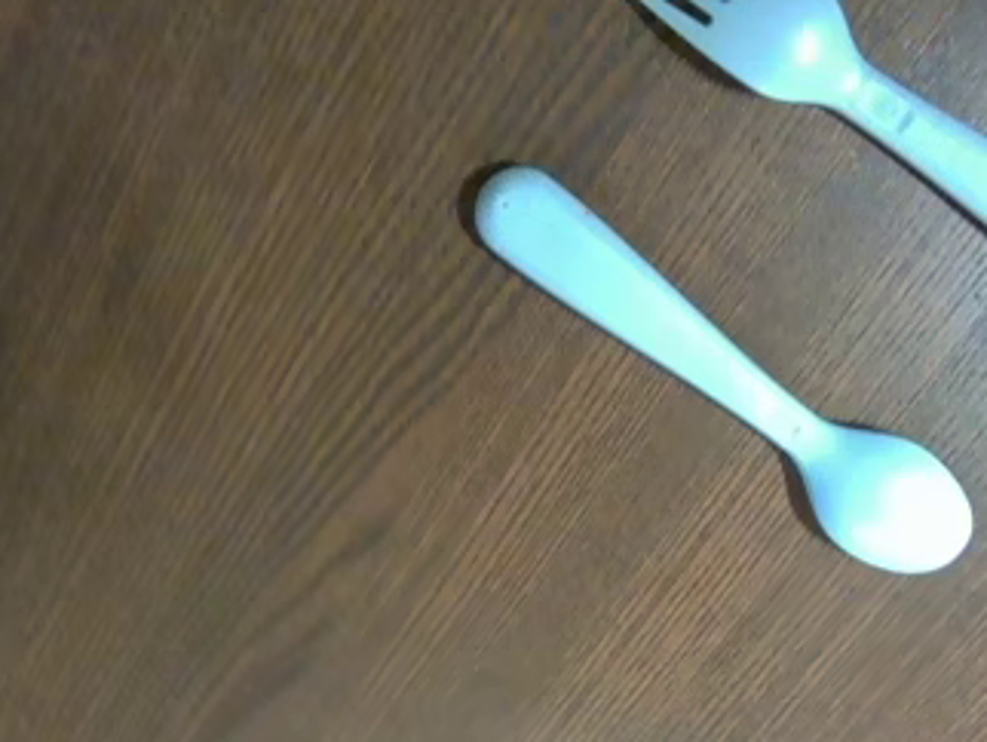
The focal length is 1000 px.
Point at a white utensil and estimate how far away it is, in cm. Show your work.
Location: (887, 498)
Edges: (478, 204), (957, 552)
Span in pixels = √((957 - 478)² + (552 - 204)²) = 592 px
Physical span ≈ 15.5 cm
Depth = focal length · physical span / span in pixels = 1000 · 15.5 / 592 = 26.2 cm
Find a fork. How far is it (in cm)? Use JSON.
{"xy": [758, 16], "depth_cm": 21.7}
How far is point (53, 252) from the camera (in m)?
0.247
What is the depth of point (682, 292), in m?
0.250
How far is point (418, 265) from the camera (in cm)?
24.8
